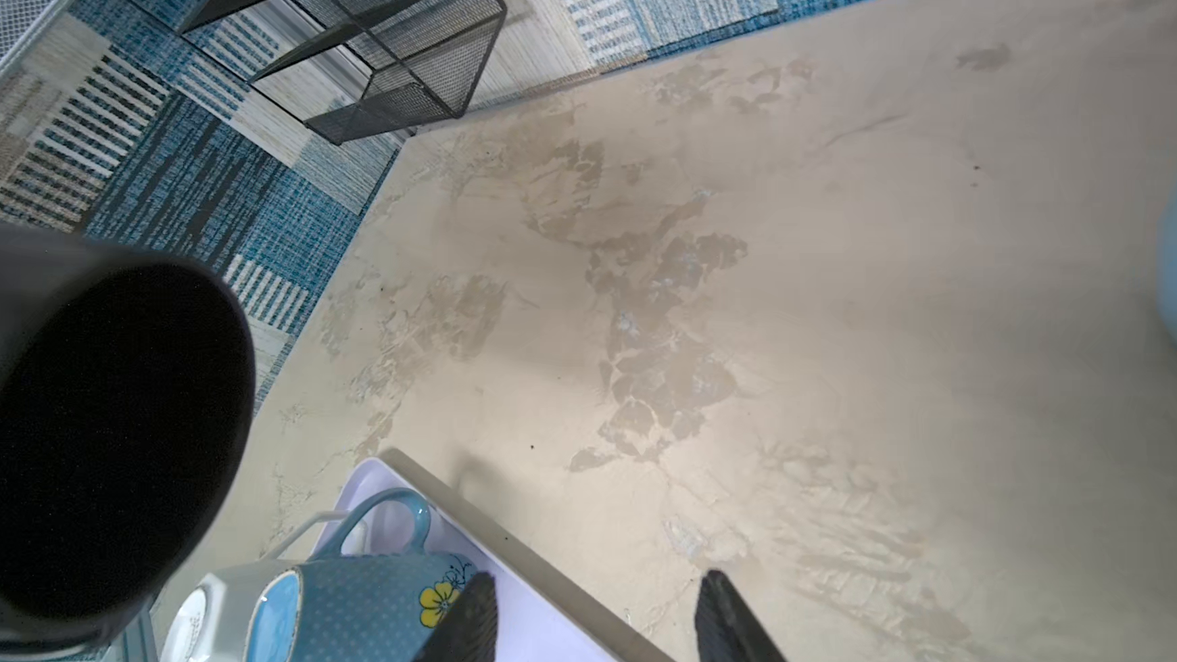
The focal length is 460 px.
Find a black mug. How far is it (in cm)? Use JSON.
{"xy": [115, 473], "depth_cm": 12.6}
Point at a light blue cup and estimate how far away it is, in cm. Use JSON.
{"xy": [345, 613], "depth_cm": 23.3}
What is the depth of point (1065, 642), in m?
0.153
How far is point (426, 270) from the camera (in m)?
0.520
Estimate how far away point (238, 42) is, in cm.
62.9
